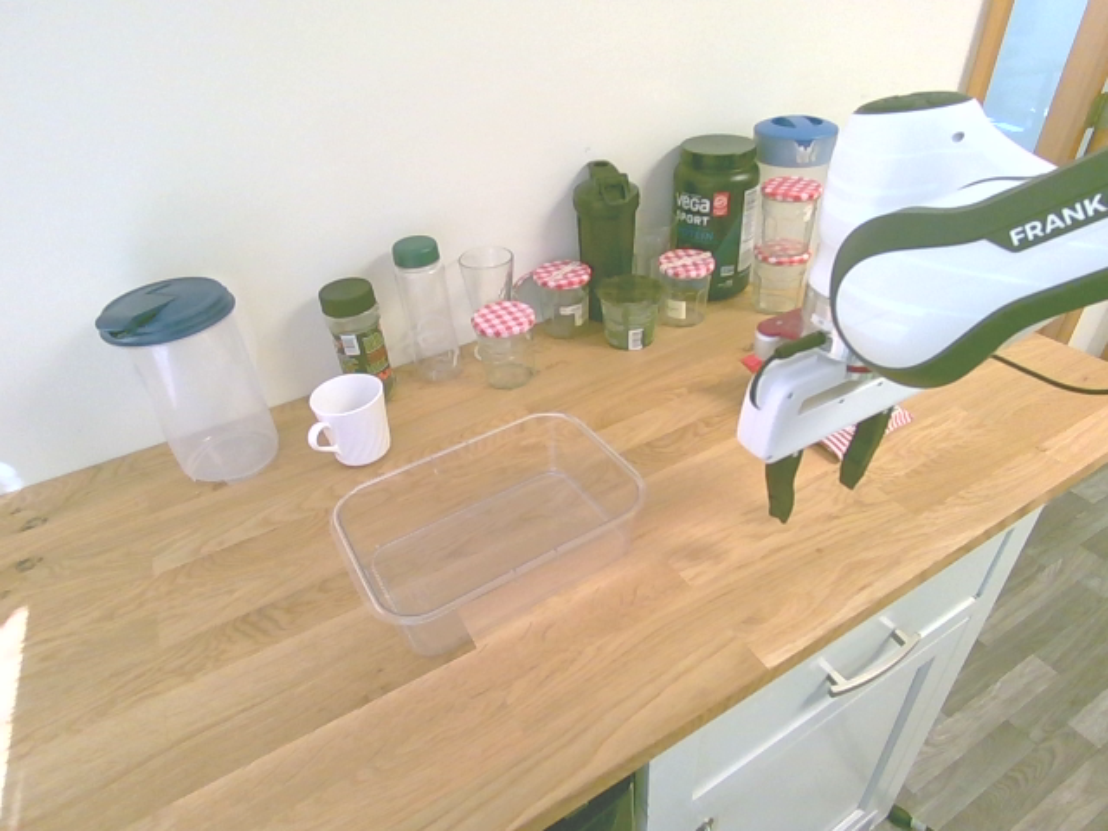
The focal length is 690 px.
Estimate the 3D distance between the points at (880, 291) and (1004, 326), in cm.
6.0
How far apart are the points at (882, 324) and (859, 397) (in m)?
0.201
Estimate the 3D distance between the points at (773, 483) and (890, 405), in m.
0.118
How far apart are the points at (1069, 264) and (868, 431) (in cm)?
32.3
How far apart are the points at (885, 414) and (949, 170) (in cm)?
24.0
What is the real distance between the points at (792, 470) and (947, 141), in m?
0.267
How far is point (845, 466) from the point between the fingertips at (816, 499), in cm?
4.4
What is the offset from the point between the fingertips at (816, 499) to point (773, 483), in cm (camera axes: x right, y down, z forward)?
-5.2, -1.8, -3.8
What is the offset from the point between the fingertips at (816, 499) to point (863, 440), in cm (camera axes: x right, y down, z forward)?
3.4, -5.5, -2.0
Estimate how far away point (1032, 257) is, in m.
0.314
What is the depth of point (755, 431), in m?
0.529
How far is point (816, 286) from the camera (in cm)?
50.6
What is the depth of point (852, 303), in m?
0.382
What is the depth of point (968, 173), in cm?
41.5
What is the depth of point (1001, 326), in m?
0.335
